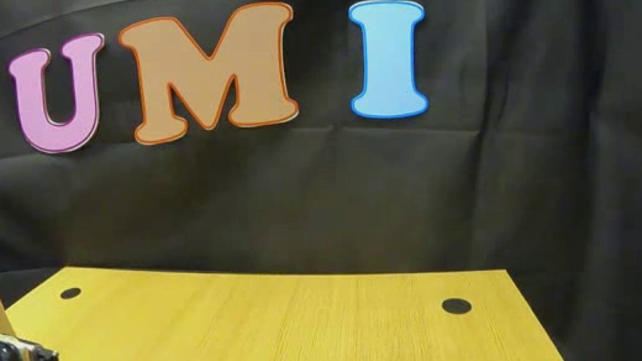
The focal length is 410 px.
So how far away from us is the spot at pixel 311,228 in this picture? In inches, please.
Answer: The camera is 36.8 inches from the spot at pixel 311,228.
Along the viewing direction, how far away is the spot at pixel 466,111? In inches, please.
Answer: 35.0 inches.
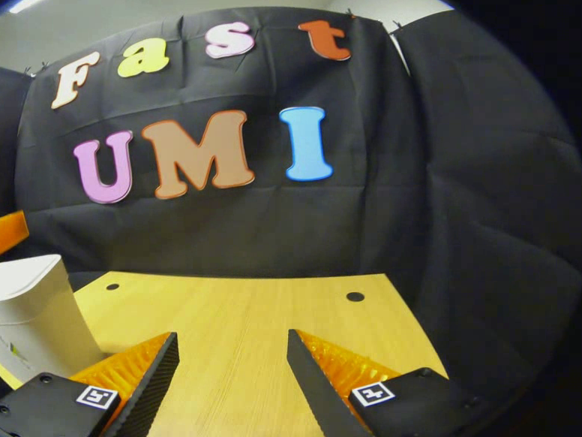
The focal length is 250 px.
So how far away from us is the wooden table @ 241,309 in this picture? In inches, please.
Answer: The camera is 25.3 inches from the wooden table @ 241,309.
Along the viewing direction, how far away is the spot at pixel 208,92? In inches, please.
Answer: 30.7 inches.
